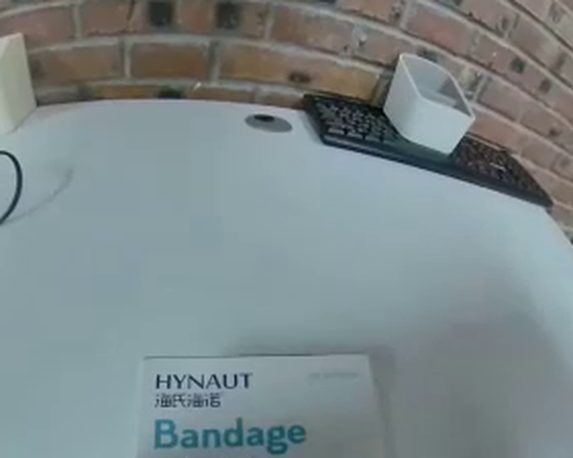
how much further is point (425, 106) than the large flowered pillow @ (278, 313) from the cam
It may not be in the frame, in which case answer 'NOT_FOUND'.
NOT_FOUND

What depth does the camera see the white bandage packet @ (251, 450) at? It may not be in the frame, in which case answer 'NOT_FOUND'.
8.2 cm.

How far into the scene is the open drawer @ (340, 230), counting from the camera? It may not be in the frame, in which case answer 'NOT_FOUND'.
NOT_FOUND

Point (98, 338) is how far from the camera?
14.3 cm.

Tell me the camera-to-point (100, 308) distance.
15.9 cm.

